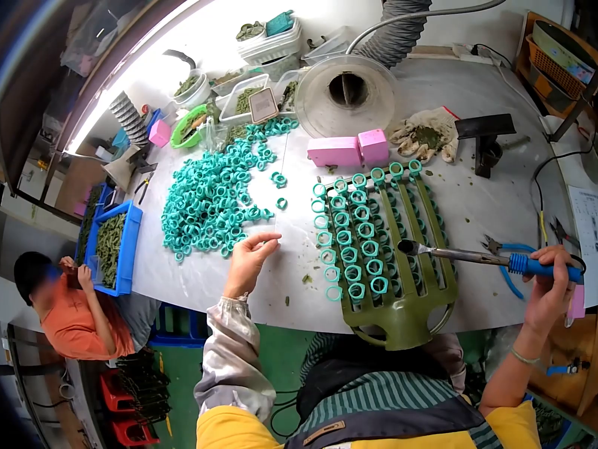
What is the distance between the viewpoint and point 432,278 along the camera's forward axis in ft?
1.060

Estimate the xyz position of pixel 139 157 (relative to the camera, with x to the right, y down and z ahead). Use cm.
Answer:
(-73.8, -31.5, 84.1)

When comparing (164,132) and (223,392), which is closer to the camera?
(223,392)

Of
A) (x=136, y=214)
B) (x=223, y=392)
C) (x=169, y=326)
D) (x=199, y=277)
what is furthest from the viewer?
(x=169, y=326)

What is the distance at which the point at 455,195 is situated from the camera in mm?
393

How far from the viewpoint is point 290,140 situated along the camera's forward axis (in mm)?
607

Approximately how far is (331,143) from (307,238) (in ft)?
0.685

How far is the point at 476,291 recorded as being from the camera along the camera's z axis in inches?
12.51

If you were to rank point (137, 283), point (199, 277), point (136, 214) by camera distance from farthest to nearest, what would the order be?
point (136, 214)
point (137, 283)
point (199, 277)

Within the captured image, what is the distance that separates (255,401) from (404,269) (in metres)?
0.332

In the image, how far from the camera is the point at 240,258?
1.350 feet

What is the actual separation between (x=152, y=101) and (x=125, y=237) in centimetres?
80.7

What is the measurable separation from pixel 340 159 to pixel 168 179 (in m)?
0.689

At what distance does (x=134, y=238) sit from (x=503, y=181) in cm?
120.4

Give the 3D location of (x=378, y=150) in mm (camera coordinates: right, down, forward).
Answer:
(162, -155, 441)

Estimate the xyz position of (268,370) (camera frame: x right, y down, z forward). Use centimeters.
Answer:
(-19.1, 83.0, 112.4)

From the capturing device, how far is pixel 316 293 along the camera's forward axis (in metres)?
0.439

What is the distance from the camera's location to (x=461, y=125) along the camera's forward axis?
371mm

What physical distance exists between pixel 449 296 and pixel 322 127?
1.420 feet

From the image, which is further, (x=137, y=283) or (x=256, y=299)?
(x=137, y=283)

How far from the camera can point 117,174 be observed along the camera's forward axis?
2.621 ft

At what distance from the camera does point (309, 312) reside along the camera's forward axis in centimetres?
43.0

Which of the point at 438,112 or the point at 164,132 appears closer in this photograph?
the point at 438,112
